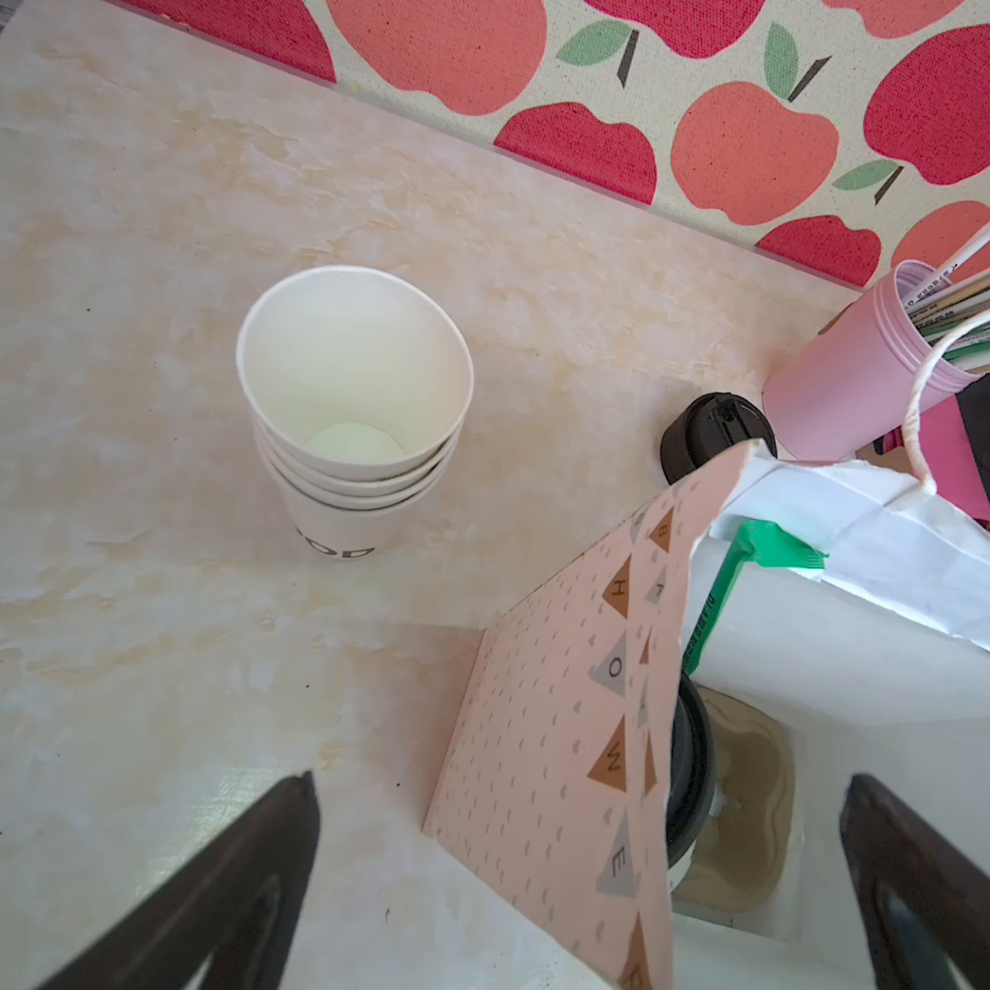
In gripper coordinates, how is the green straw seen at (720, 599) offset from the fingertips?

4.9 cm to the right / 3.1 cm down / 9.1 cm forward

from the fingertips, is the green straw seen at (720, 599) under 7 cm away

no

